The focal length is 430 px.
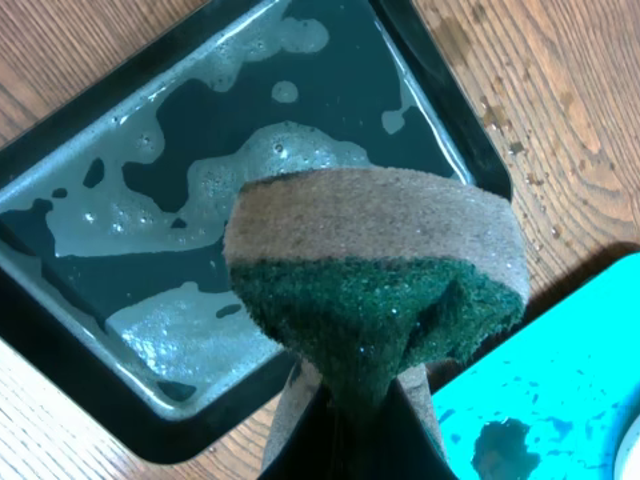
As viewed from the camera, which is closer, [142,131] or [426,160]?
[142,131]

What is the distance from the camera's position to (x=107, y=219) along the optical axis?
10.19 inches

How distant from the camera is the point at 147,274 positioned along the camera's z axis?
269mm

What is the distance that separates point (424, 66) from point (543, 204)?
0.452 ft

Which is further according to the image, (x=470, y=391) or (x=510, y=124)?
(x=470, y=391)

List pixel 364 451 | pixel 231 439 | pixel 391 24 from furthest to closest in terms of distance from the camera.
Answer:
pixel 231 439, pixel 391 24, pixel 364 451

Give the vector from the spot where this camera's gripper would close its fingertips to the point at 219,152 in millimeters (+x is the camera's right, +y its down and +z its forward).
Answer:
(-66, -85, 165)

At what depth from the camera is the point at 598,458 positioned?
35.4cm

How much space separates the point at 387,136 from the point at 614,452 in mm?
343

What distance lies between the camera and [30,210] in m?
0.252

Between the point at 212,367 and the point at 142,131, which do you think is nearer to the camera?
the point at 142,131

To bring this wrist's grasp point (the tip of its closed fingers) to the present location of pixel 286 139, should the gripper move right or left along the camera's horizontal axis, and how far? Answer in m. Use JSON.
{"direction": "left", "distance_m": 0.027}

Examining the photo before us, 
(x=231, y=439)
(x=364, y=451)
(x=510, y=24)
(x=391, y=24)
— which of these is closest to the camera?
(x=364, y=451)

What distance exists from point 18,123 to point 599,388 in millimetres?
447

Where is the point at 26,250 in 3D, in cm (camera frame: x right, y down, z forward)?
(-16.4, 0.6, 25.6)

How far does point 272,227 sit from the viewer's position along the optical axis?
0.076 m

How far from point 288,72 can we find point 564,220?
0.222 meters

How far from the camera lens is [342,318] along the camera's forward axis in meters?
0.075

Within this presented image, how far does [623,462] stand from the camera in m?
0.346

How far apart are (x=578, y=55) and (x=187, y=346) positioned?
325 millimetres

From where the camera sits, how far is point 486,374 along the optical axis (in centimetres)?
31.8

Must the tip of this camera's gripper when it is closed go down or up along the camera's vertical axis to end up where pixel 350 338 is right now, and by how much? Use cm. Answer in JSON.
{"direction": "up", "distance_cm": 1.7}

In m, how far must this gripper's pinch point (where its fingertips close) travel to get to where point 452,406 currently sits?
0.259

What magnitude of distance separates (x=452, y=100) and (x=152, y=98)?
0.169 m

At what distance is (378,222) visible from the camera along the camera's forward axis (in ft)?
0.243

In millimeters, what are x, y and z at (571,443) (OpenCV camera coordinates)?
(213, 172, 346)

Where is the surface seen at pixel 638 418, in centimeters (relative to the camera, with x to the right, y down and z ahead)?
(27.0, 15.1, 34.1)
